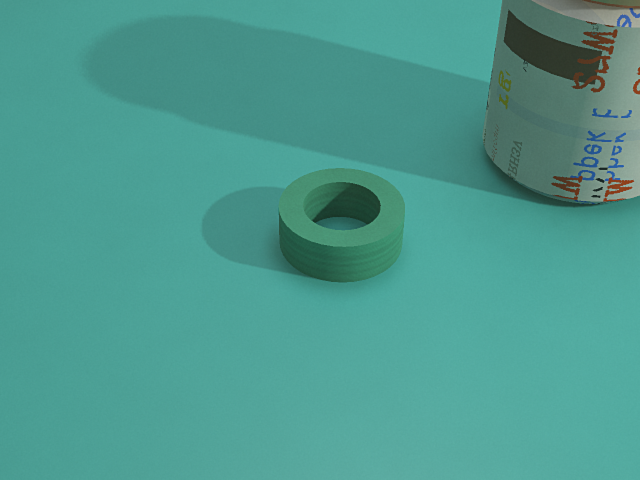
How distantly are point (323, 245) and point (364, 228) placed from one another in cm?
1.9

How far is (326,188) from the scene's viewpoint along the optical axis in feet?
1.295

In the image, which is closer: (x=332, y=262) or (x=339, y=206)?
(x=332, y=262)

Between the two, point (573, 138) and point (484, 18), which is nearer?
point (573, 138)

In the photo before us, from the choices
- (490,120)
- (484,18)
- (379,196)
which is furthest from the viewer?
(484,18)

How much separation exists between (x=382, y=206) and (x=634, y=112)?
0.358 ft

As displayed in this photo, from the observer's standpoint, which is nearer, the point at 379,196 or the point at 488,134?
the point at 379,196

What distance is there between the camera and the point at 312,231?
14.53 inches

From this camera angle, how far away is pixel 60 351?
34.5 centimetres

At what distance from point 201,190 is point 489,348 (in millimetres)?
151

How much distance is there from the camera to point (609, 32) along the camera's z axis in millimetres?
355

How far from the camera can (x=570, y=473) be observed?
0.306 metres

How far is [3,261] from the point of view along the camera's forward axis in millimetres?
382

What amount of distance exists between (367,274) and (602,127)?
0.375 feet

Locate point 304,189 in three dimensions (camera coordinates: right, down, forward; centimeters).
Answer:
(-0.7, -2.1, 39.0)

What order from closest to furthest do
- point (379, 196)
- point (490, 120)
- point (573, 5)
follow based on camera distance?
point (573, 5) → point (379, 196) → point (490, 120)

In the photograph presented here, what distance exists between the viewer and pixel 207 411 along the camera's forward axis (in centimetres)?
32.4

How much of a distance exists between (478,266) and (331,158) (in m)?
0.096

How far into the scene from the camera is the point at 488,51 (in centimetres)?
51.9

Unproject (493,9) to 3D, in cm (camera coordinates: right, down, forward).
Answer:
(10.4, -13.9, 55.8)

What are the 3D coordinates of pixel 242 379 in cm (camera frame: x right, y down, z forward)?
(-2.8, 5.0, 33.5)

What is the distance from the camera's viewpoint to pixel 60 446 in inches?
12.28
